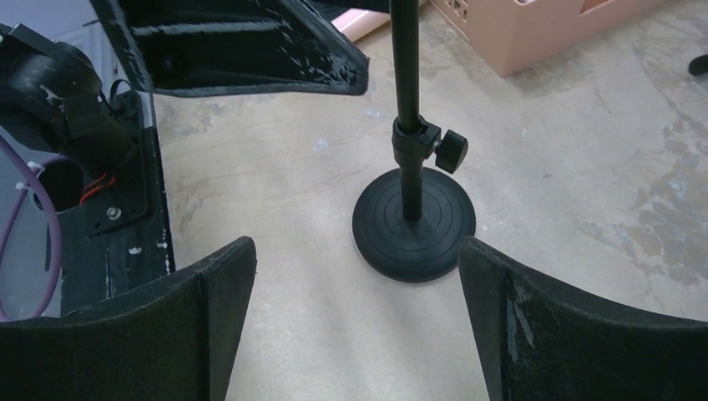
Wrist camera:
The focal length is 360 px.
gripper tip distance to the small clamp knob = 3.6 inches
